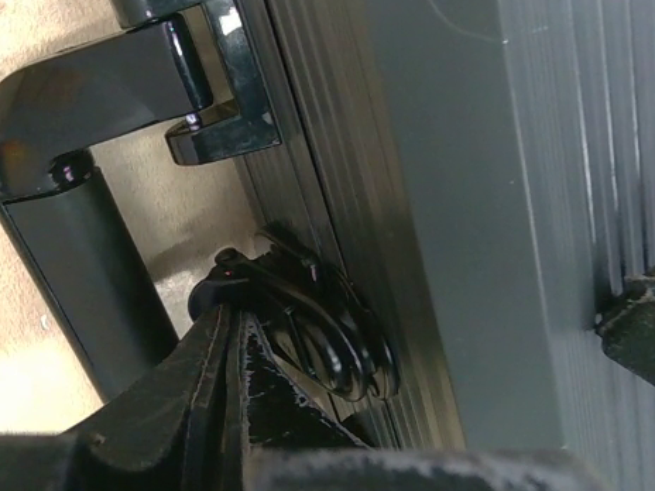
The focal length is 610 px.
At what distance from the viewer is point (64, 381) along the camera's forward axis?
162 millimetres

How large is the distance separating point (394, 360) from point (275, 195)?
45 mm

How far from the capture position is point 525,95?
76 mm

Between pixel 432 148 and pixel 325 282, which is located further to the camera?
pixel 325 282

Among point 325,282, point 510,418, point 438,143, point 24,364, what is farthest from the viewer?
point 24,364

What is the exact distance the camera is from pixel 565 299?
9.2 centimetres

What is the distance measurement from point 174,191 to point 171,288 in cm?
2.8

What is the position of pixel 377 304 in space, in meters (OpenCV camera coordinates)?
(0.009, 0.010, 0.111)

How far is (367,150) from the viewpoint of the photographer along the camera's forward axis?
8.7 cm

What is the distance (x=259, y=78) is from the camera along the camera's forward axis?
4.31 inches

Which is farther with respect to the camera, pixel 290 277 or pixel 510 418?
pixel 290 277

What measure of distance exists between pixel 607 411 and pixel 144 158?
11.6 cm

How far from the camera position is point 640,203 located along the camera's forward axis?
93 mm

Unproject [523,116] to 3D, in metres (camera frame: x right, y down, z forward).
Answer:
(0.024, -0.016, 0.077)

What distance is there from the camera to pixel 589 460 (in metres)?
0.108

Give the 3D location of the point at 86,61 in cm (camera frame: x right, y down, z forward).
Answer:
(-4.5, -3.5, 10.9)

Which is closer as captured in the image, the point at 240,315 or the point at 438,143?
the point at 438,143

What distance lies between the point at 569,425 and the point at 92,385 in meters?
0.123

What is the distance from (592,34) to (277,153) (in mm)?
62

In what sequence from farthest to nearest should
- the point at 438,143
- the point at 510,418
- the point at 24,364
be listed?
the point at 24,364
the point at 510,418
the point at 438,143

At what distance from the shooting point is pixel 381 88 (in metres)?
0.076

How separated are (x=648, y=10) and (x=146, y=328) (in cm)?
11.8

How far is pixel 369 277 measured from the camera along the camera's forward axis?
0.109 metres
